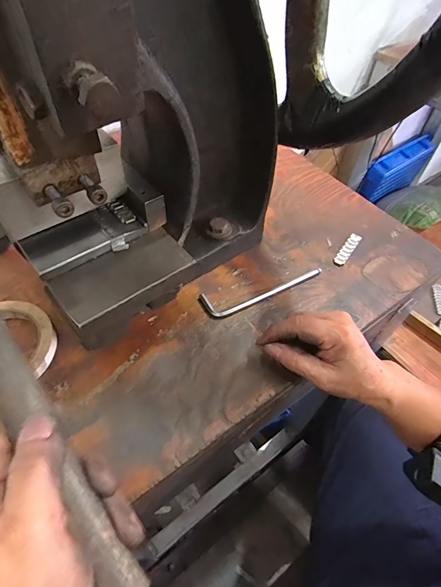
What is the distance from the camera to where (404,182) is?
1.364 meters

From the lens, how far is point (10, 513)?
14.2 cm

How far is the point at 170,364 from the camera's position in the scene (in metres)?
0.329

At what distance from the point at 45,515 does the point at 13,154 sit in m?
0.206

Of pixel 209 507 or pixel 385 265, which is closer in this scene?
pixel 385 265

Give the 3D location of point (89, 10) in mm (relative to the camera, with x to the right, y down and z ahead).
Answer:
(-60, -129, 158)

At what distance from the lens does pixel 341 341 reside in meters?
0.282

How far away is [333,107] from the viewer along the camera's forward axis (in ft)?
1.013

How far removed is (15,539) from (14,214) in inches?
8.48

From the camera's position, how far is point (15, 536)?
13.4 centimetres

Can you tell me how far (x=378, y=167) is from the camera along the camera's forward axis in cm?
121.9

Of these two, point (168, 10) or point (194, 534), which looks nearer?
point (168, 10)

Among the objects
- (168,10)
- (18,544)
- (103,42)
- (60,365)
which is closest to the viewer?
(18,544)

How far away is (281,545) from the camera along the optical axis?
87.3cm

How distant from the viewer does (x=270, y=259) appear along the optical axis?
422mm

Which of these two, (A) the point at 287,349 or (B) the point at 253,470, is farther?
(B) the point at 253,470

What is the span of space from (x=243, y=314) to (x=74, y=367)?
174 millimetres

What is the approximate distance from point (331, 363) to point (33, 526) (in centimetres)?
23.3

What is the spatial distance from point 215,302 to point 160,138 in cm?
17.0

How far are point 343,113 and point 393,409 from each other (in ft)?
0.858

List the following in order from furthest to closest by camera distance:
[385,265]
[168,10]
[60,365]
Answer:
[385,265] → [60,365] → [168,10]

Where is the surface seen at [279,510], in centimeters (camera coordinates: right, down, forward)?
(15.5, 57.0, 91.0)

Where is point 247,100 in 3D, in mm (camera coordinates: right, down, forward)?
(25, -179, 322)
